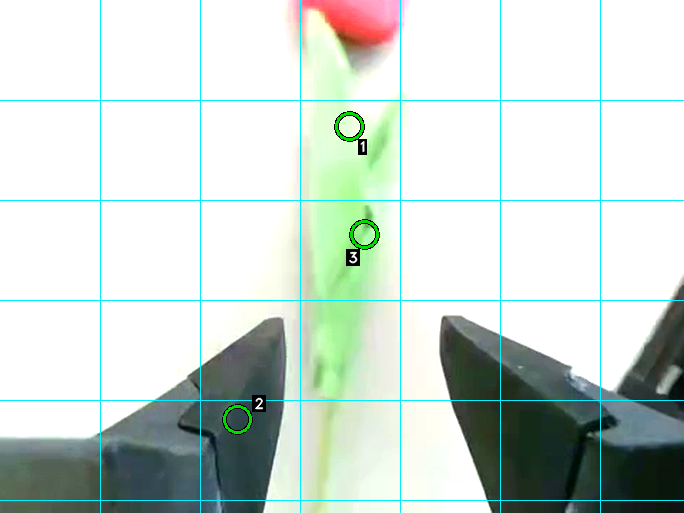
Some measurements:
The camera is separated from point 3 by 152 mm.
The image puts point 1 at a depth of 142 mm.
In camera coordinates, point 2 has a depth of 67 mm.
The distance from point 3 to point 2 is 93 mm.
